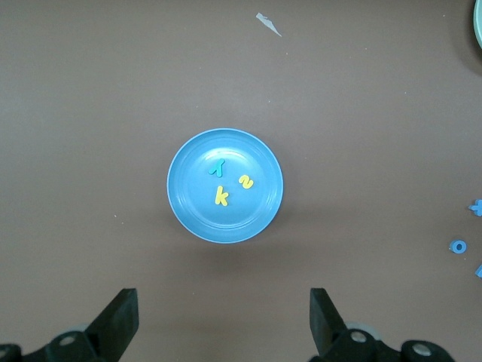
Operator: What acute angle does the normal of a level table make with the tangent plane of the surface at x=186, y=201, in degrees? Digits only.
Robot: 65
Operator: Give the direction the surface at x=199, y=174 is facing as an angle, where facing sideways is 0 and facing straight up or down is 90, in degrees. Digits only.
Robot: 87
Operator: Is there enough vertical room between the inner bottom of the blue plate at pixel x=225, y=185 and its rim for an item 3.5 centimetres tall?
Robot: no
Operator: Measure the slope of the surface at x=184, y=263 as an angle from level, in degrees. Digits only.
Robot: 0
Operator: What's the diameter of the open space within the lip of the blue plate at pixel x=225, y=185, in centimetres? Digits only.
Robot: 18.6
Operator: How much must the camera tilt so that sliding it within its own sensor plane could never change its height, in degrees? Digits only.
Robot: 6
